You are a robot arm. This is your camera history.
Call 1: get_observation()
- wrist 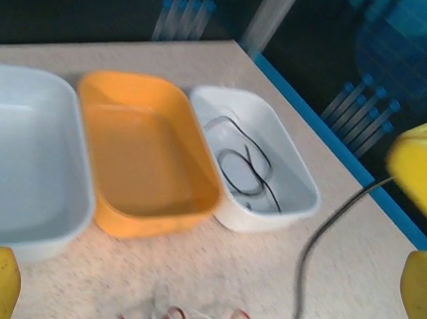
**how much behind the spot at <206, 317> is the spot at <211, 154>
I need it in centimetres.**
Approx. 7.1 cm.

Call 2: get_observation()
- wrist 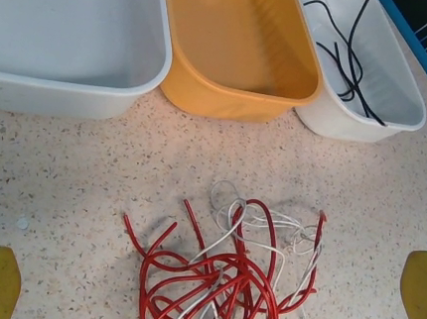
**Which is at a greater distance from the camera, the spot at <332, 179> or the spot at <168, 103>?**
The spot at <332, 179>.

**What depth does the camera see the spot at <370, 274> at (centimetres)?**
Approx. 39.4 cm.

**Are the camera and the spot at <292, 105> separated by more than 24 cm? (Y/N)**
Y.

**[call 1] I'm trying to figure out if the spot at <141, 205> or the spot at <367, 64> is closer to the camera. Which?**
The spot at <141, 205>.

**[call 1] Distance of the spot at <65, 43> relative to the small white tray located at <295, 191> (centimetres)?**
Approx. 45.3 cm.

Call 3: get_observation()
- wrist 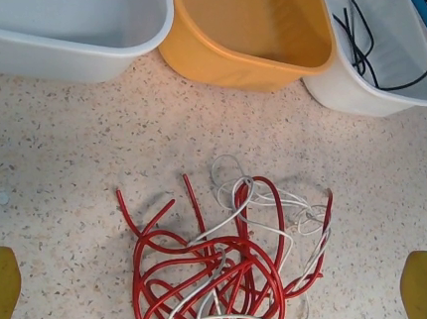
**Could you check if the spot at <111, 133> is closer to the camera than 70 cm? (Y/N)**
Y.

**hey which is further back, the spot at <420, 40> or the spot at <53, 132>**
The spot at <420, 40>.

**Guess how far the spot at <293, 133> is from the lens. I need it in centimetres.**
Approx. 37.5 cm.

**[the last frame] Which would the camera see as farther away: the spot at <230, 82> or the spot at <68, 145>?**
The spot at <230, 82>.

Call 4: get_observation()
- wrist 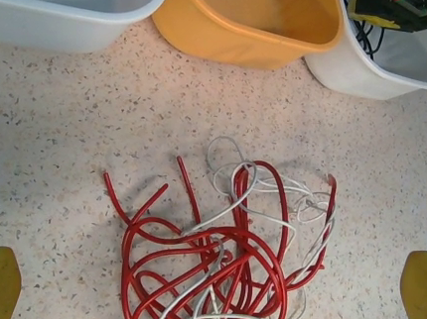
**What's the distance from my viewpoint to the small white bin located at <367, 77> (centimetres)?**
Approx. 34.3 cm.

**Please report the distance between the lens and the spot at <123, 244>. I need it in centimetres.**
Approx. 23.2 cm.

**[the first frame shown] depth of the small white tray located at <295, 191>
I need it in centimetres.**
Approx. 60.3 cm.

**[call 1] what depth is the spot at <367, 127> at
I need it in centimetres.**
Approx. 78.8 cm.

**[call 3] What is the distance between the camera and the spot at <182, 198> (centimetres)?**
Approx. 29.1 cm.

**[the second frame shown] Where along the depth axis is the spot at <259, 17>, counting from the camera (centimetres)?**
Approx. 46.0 cm.

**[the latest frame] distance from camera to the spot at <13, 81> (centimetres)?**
Approx. 22.5 cm.

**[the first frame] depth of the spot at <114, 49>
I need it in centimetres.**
Approx. 68.7 cm.

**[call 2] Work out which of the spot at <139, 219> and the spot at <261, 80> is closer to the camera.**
The spot at <139, 219>.

